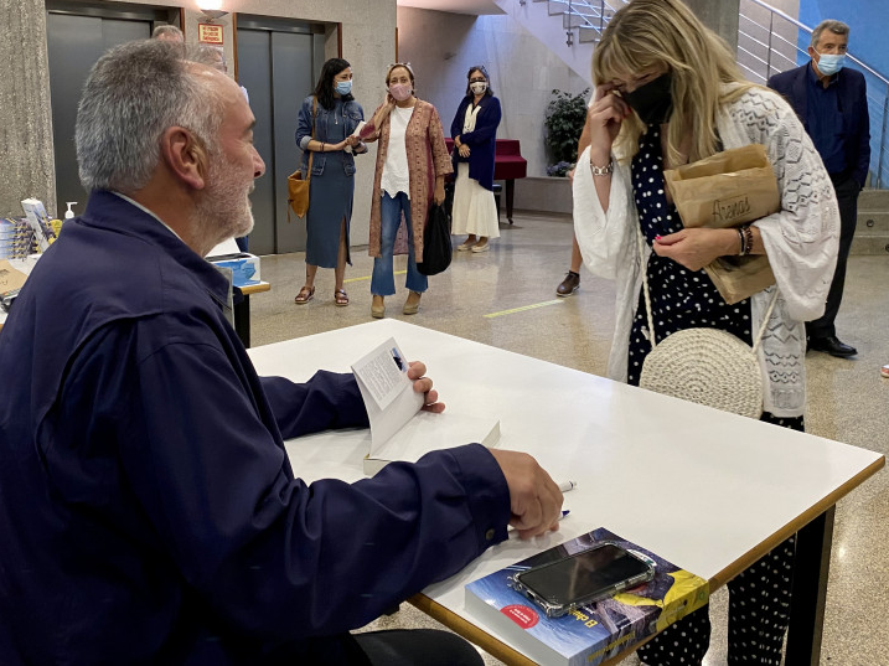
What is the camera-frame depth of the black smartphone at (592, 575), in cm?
98.4
